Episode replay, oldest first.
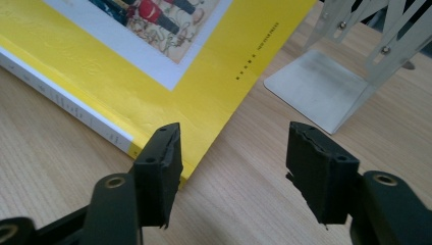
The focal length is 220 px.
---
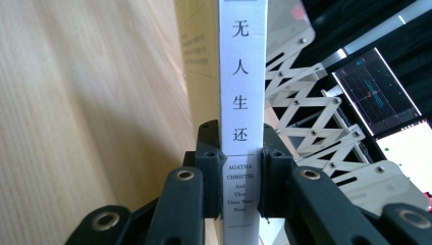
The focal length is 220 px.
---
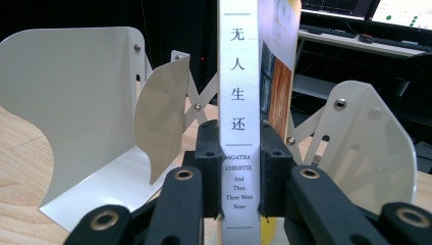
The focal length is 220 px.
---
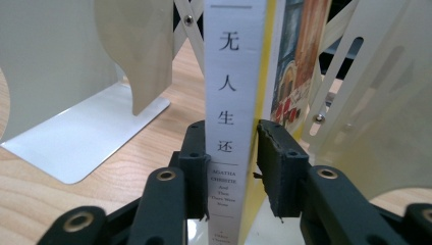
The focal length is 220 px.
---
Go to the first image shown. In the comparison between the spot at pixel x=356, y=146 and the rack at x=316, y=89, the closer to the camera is the spot at pixel x=356, y=146.
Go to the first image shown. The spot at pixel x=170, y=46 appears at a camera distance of 156 mm.
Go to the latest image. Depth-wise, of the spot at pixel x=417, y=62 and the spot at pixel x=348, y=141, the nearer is the spot at pixel x=417, y=62.
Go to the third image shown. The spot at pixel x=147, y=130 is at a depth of 224 mm.
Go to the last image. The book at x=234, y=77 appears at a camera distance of 62 mm.
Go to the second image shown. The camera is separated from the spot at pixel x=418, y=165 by 1668 mm.
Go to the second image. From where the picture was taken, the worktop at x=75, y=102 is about 165 mm away.
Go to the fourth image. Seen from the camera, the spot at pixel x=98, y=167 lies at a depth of 182 mm.
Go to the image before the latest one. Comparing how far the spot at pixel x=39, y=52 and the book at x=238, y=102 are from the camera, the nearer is the book at x=238, y=102.
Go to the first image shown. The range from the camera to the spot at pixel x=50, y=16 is 156 mm.
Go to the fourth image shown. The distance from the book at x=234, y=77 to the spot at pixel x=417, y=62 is 158 mm.
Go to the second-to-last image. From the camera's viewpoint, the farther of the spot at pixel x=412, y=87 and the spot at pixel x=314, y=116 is the spot at pixel x=412, y=87.
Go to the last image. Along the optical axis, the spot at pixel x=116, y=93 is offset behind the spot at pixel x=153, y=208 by 211 mm.
